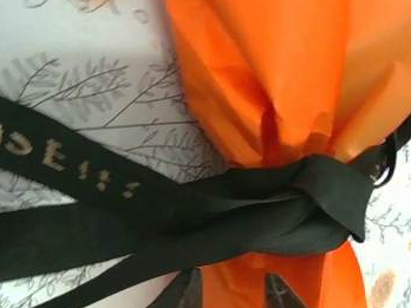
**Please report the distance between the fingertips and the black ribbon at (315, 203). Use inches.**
~1.7 in

